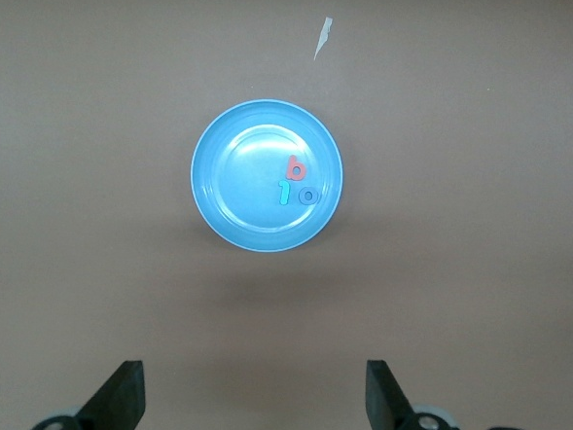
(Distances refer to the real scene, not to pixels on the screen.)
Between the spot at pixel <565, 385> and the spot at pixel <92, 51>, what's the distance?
82.8 cm
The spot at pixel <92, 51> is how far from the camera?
49.2 cm
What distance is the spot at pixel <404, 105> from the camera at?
50.6 cm
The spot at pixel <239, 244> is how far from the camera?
50.7 cm
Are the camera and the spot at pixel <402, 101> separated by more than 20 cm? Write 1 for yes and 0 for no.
1
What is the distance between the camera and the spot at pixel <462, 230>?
53.0 cm
